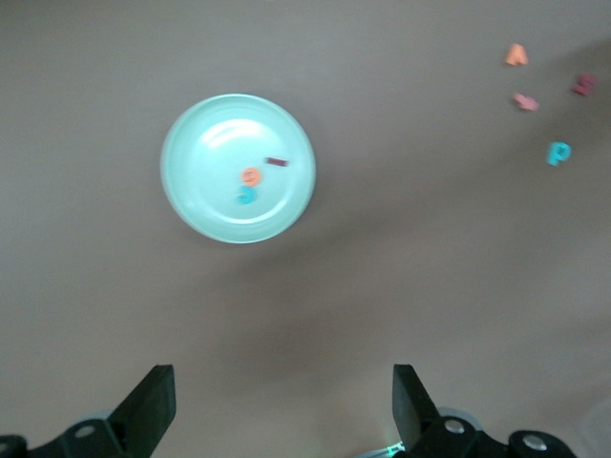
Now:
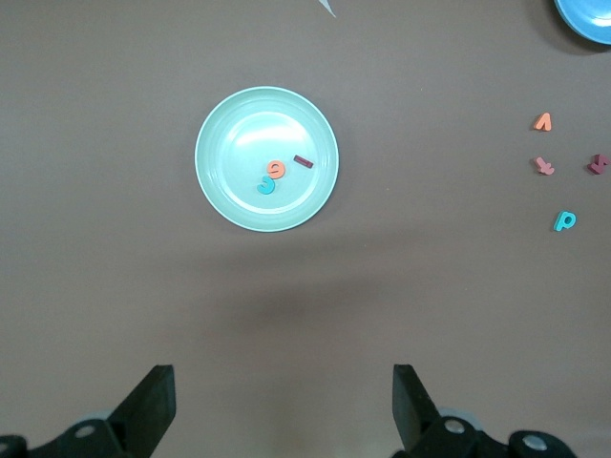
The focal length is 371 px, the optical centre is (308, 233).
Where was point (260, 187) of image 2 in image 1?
[239, 198]
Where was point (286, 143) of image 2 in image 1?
[255, 147]
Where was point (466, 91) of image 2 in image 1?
[427, 43]
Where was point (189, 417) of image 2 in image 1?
[233, 428]
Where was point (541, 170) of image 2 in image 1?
[524, 106]
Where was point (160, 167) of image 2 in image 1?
[136, 203]
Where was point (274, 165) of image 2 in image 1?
[249, 173]
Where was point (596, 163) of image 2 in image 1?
[580, 85]
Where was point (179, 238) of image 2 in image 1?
[174, 267]
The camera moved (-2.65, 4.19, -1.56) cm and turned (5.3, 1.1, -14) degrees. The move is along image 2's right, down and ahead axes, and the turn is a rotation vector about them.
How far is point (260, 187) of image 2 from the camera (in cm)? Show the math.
Match in image 1: (239, 198)
Lens distortion: small
Without the rotation = (239, 198) rotated by (-5.3, -1.1, 14) degrees = (238, 216)
Shift in y = 216 − 187 = 29 px
Pixels from centre = 216 − 233 = -17 px
Depth = (focal length × move down − pixels from centre × move ahead) / shift = (371 × 4.19 − (-17) × (-1.56)) / 29 = (1554.49 − 26.52) / 29 = 1527.97 / 29 = 52.7 cm
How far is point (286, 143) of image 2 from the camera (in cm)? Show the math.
Match in image 1: (255, 147)
Lens distortion: small
Without the rotation = (255, 147) rotated by (-5.3, -1.1, 14) degrees = (267, 171)
Shift in y = 171 − 143 = 28 px
Pixels from centre = 171 − 233 = -62 px
Depth = (focal length × move down − pixels from centre × move ahead) / shift = (371 × 4.19 − (-62) × (-1.56)) / 28 = (1554.49 − 96.72) / 28 = 1457.77 / 28 = 52.1 cm
